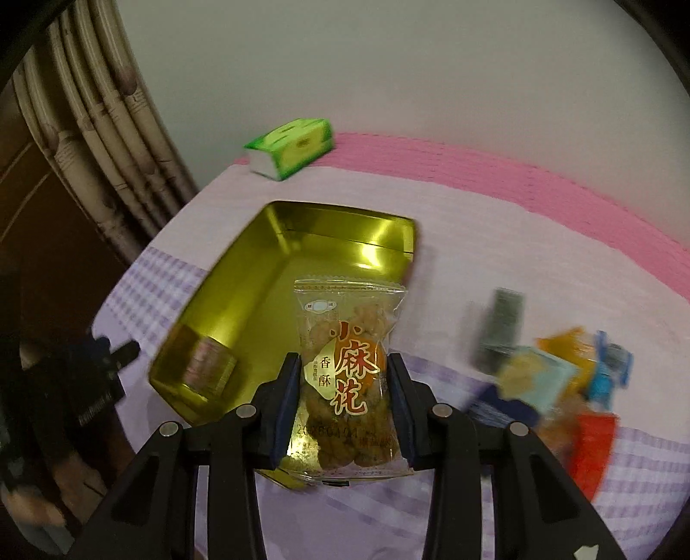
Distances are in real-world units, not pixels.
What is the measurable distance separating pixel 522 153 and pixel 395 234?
34.1 cm

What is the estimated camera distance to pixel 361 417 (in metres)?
0.095

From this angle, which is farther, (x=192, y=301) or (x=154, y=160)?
(x=154, y=160)

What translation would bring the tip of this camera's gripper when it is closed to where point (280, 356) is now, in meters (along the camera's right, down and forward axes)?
(-0.057, 0.024, 0.107)

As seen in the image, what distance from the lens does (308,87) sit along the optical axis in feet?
1.450

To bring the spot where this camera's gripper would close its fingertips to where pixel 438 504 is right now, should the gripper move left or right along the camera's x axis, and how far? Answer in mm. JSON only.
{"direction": "right", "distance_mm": 21}

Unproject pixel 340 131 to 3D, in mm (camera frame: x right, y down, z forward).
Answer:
(-2, -354, 514)

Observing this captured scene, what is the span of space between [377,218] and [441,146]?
295 millimetres

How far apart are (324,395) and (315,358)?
0.016m

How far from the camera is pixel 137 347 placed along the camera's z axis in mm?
190

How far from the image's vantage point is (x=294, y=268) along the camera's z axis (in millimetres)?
295

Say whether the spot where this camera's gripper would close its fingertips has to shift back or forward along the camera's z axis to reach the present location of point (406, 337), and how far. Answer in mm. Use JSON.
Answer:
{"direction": "forward", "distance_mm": 99}

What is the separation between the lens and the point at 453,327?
0.224m

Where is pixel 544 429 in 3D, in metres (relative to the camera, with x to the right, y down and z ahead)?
(0.153, 0.104, 0.136)

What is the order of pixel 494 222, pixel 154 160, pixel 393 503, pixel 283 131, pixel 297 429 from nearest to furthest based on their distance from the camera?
1. pixel 297 429
2. pixel 393 503
3. pixel 494 222
4. pixel 283 131
5. pixel 154 160

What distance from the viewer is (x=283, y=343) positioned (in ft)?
0.802

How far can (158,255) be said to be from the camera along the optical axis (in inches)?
15.09

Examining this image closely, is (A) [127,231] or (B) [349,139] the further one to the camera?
(A) [127,231]

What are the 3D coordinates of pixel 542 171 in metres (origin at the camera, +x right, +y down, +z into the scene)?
(0.364, -0.217, 0.342)

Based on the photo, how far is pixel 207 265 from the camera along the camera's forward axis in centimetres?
33.4

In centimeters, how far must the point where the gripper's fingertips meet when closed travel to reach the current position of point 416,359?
10.7

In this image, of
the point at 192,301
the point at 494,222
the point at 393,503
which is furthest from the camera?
the point at 494,222

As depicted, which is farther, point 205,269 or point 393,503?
point 205,269

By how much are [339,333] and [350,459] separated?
5.3 cm

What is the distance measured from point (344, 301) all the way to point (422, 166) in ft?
1.166

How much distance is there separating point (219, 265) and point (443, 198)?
292 mm

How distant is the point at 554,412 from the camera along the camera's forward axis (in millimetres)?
140
